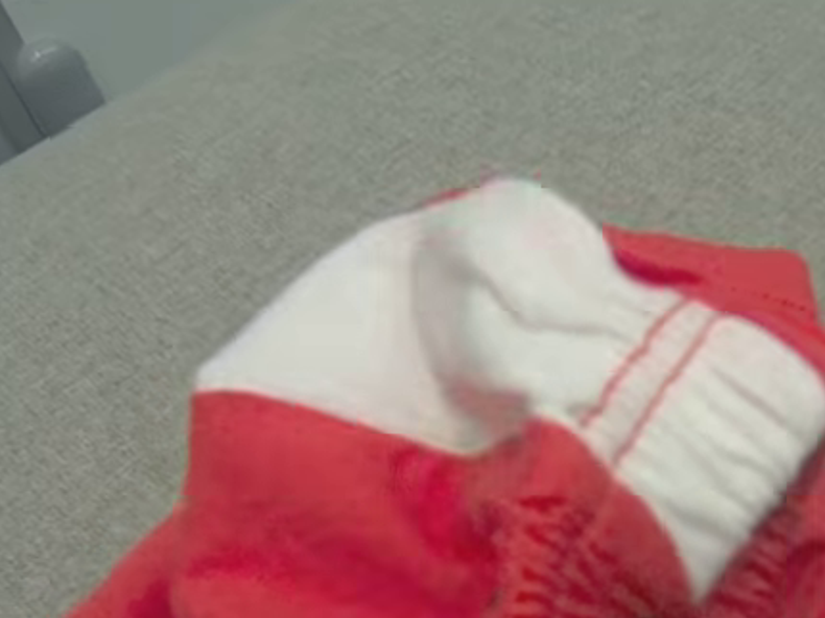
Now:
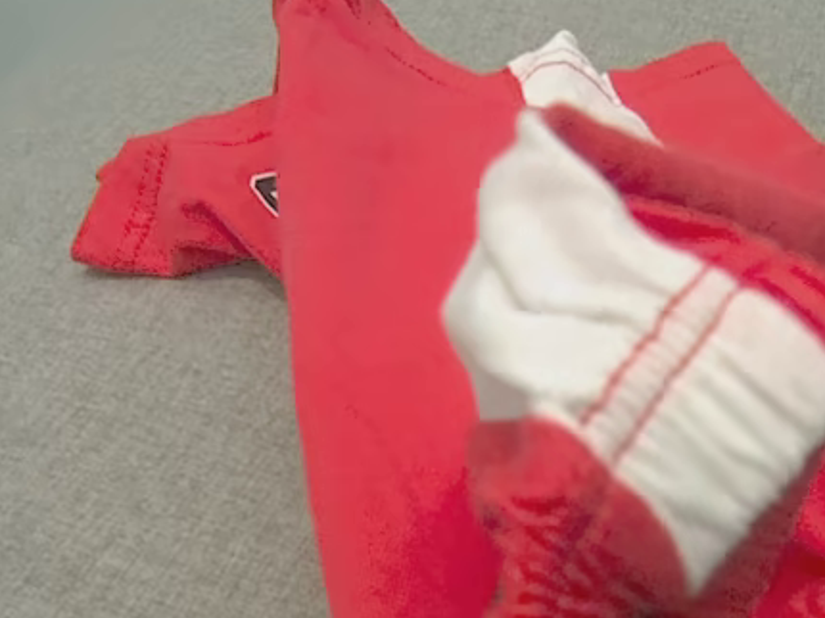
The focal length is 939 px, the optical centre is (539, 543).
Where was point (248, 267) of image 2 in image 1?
hidden
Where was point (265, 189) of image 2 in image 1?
hidden
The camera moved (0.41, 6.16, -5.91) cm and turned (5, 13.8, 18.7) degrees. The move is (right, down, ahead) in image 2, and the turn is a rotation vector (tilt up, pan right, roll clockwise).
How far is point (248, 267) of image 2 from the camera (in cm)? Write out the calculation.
In image 1: hidden, so can't triangulate
Depth ~ 26.9 cm
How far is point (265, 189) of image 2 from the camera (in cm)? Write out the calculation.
In image 1: hidden, so can't triangulate
Depth ~ 25.3 cm
